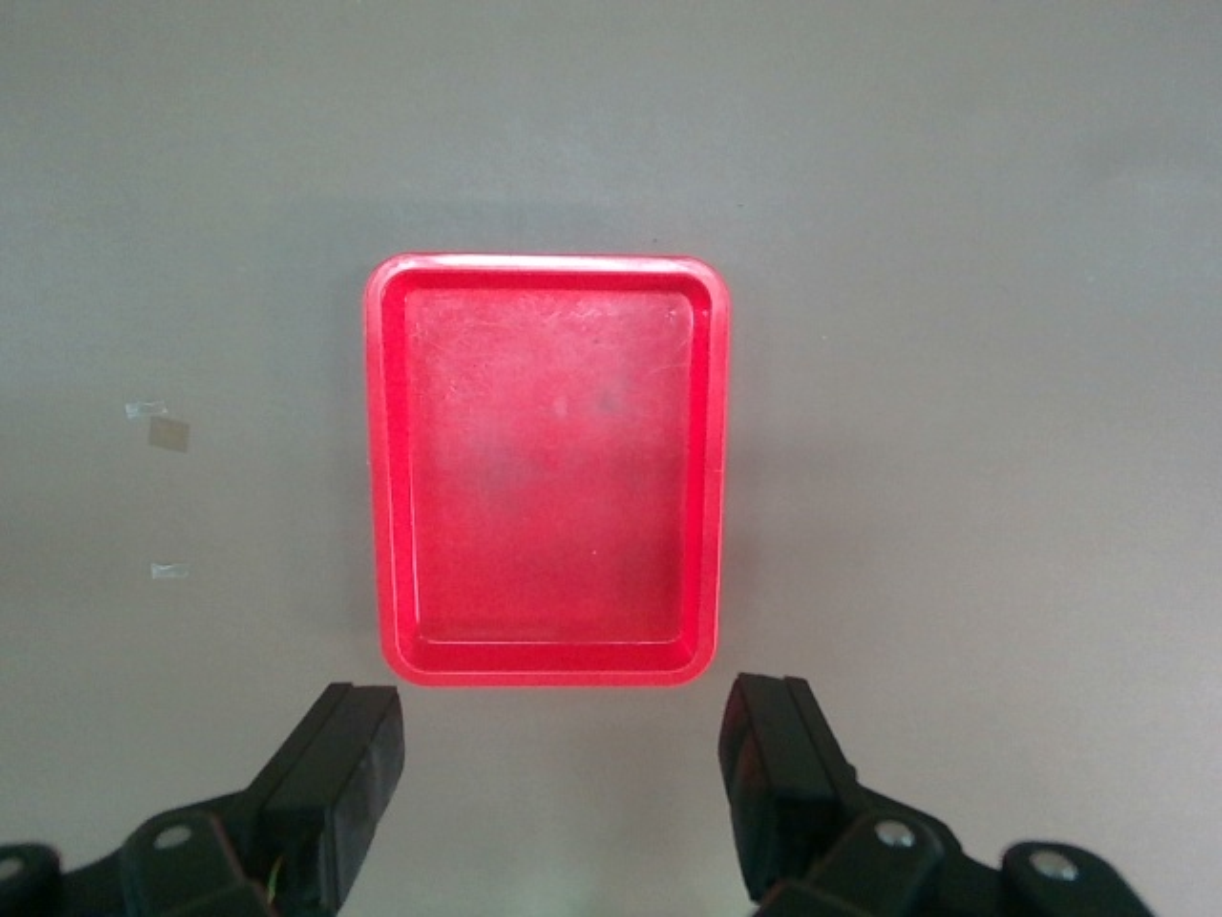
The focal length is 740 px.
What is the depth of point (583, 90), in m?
0.531
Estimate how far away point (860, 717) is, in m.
0.631
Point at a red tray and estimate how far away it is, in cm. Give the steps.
Location: (548, 390)
Endpoints: (547, 256), (547, 684)
Apparent size = 684 - 256 = 428 px
Actual size ≈ 33.0 cm
Depth = focal length * actual size / apparent size = 740 * 33.0 / 428 = 57.1 cm
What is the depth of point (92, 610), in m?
0.595
